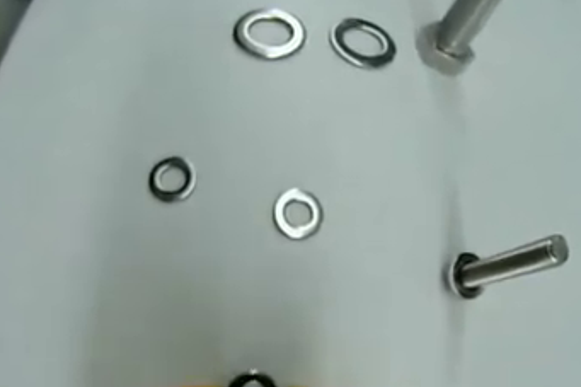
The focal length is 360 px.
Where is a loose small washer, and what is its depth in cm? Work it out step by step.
Position in the image: (171, 178)
Opposite edges: (149, 179), (195, 179)
Apparent size = 195 - 149 = 46 px
Actual size ~ 1.9 cm
Depth = focal length * actual size / apparent size = 360 * 1.9 / 46 = 14.9 cm
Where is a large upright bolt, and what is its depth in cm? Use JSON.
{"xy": [464, 12], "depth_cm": 12.3}
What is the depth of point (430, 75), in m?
0.16
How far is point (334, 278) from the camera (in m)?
0.13
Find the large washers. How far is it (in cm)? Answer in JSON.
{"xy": [271, 33], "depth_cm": 16.2}
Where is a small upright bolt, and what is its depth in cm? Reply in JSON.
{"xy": [511, 265], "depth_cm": 9.4}
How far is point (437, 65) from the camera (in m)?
0.16
